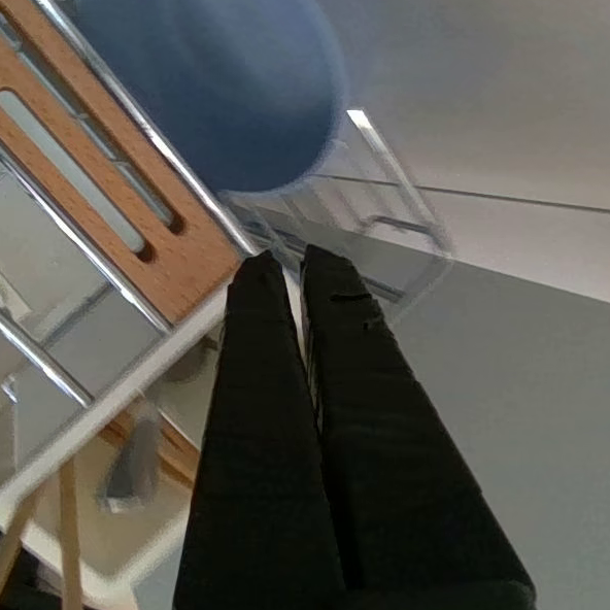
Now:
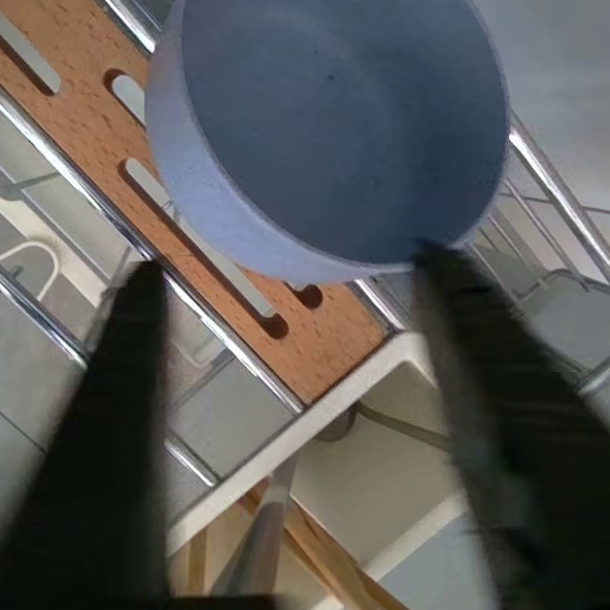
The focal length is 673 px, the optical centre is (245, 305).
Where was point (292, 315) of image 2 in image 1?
[160, 241]
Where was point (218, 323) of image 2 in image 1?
[92, 248]
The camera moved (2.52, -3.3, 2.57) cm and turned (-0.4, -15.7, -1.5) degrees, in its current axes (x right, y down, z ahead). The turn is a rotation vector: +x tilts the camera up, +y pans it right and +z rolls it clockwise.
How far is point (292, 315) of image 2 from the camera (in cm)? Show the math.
Same point in image 1: (160, 241)
Lens distortion: small
Corrected for the turn = (160, 241) rotated by (0.4, 15.7, 1.5) degrees = (347, 236)
Shift in y = 236 − 315 = -79 px
Pixels from centre = 236 − 305 = -69 px
Depth = (focal length × move down − pixels from centre × move ahead) / shift = (673 × (-3.3) − (-69) × 2.57) / (-79) = (-2220.9 − (-177.33)) / (-79) = -2043.57 / (-79) = 25.9 cm
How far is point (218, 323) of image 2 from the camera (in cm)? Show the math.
Same point in image 1: (92, 248)
Lens distortion: small
Corrected for the turn = (92, 248) rotated by (0.4, 15.7, 1.5) degrees = (281, 243)
Shift in y = 243 − 323 = -80 px
Pixels from centre = 243 − 305 = -62 px
Depth = (focal length × move down − pixels from centre × move ahead) / shift = (673 × (-3.3) − (-62) × 2.57) / (-80) = (-2220.9 − (-159.34)) / (-80) = -2061.56 / (-80) = 25.8 cm
